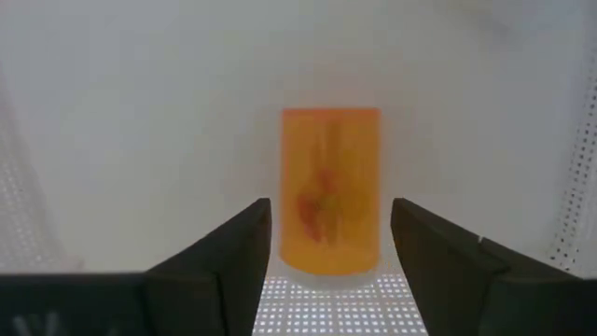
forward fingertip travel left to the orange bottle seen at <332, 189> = 30 millimetres
